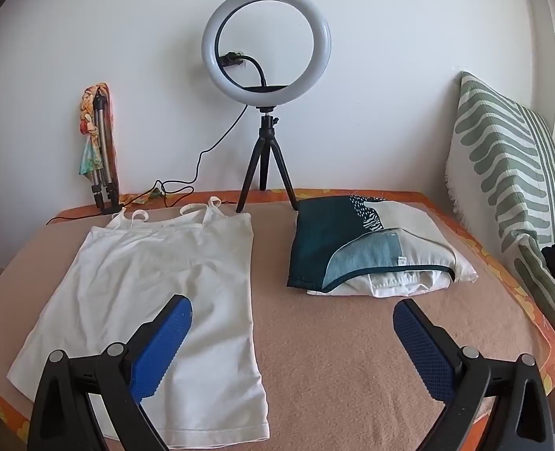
- What's the range from the camera to the surface at (376, 45)? Tell me briefly.
- 44.9 centimeters or so.
- Check which of the surface at (304, 298) and the surface at (420, 153) is farther from the camera. Tell me briefly.
- Farther: the surface at (420, 153)
- whats closer to the camera the surface at (319, 434) or the surface at (419, 175)
Tell me briefly.
- The surface at (319, 434), by the look of it.
